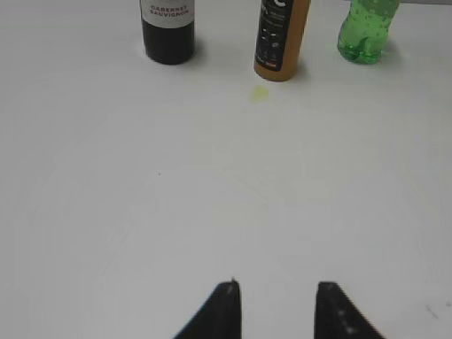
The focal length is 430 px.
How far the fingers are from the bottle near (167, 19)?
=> I estimate 43.7 cm.
